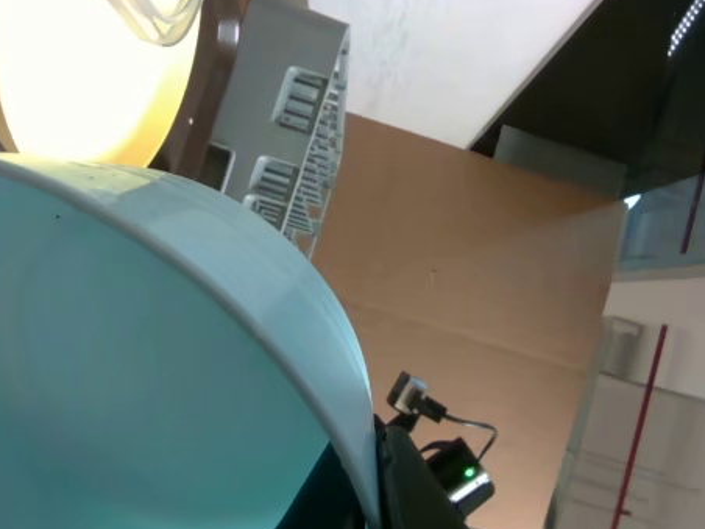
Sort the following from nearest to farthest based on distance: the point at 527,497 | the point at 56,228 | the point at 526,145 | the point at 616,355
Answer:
the point at 56,228
the point at 527,497
the point at 526,145
the point at 616,355

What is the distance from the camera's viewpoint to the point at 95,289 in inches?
5.00

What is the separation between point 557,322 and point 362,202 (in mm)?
518

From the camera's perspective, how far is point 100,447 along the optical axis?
0.143 m

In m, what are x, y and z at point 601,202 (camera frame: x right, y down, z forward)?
(0.576, -0.144, 1.156)

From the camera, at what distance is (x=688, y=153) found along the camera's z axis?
5.235 ft

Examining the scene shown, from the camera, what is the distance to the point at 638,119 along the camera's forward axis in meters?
1.297

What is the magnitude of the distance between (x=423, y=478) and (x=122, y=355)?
0.100m

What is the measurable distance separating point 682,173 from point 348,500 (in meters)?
2.046

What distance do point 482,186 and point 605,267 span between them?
33.9 centimetres

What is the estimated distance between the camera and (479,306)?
1130 millimetres

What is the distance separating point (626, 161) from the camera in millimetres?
1496

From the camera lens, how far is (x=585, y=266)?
114.3 centimetres

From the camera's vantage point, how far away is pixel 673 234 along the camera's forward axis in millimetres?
2616

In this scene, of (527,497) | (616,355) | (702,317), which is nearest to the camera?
(527,497)

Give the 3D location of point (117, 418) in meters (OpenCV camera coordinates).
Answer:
(-0.066, 0.044, 0.144)

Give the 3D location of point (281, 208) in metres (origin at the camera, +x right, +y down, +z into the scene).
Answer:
(-0.069, -0.054, 0.497)

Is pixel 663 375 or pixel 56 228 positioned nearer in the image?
pixel 56 228

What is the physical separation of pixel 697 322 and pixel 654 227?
2.013ft

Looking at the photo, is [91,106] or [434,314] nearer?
[91,106]

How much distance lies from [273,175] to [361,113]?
71.2cm

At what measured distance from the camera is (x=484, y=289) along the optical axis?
3.719ft
